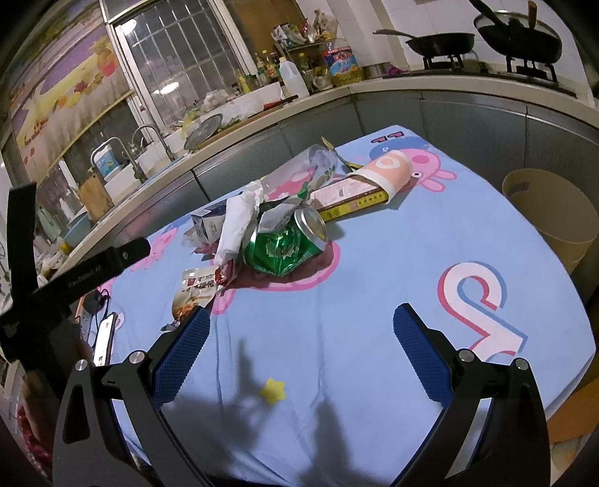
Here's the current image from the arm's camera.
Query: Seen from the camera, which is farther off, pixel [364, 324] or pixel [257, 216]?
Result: pixel [257, 216]
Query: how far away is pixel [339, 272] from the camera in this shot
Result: 25.5 cm
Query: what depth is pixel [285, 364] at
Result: 20.0 cm
